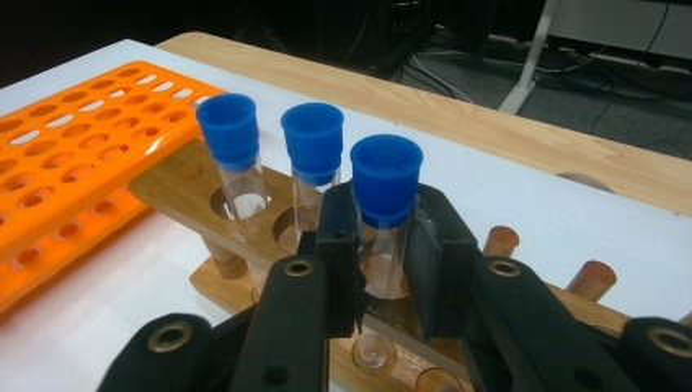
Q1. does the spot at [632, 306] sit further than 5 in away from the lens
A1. yes

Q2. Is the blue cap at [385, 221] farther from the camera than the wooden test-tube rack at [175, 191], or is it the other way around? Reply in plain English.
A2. I think the wooden test-tube rack.

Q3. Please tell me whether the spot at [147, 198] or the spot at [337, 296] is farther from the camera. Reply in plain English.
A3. The spot at [147, 198] is more distant.

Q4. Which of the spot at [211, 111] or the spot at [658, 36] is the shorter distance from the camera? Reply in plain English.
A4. the spot at [211, 111]

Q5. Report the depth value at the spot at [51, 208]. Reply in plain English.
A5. Approximately 7.2 in.

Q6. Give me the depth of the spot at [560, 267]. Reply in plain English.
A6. About 8.0 in from the camera.

